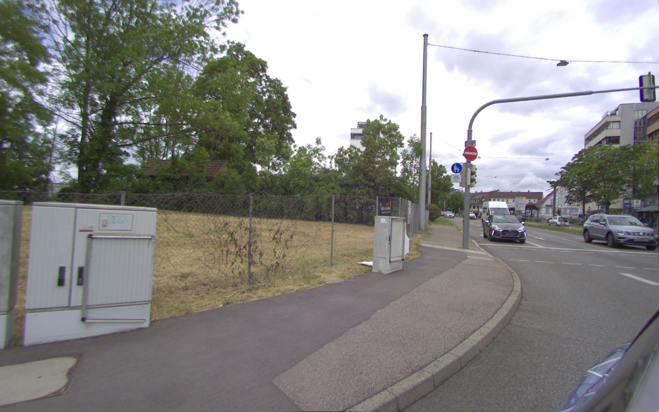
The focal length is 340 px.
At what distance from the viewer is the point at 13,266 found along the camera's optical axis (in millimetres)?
3368

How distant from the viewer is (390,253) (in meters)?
7.04

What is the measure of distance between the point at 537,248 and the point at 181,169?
73.4 ft

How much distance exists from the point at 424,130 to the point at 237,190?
12.0 meters

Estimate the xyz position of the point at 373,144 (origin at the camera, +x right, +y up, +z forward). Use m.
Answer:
(2.84, 3.28, 19.96)

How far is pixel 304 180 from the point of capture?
21.4 m

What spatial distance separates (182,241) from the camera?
8811mm

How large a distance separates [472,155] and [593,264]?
520cm

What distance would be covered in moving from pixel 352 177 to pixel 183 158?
1292cm

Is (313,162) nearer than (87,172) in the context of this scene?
No

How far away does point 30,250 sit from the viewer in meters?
3.43

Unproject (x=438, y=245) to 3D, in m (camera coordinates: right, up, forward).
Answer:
(4.19, -1.55, 12.57)

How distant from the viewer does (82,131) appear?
1731 centimetres

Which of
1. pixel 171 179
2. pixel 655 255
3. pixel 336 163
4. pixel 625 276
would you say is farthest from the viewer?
pixel 171 179

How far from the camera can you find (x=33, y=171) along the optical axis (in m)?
31.1

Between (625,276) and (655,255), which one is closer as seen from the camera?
(625,276)

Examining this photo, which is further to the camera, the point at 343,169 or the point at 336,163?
the point at 336,163

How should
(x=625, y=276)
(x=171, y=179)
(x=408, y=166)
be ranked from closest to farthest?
(x=625, y=276) < (x=408, y=166) < (x=171, y=179)

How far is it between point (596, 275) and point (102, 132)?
67.4 feet

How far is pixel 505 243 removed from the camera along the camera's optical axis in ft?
53.8

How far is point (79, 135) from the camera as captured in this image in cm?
1756

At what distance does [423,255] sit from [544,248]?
8.17m

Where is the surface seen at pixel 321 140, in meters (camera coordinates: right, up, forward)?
(-0.23, 4.10, 23.61)
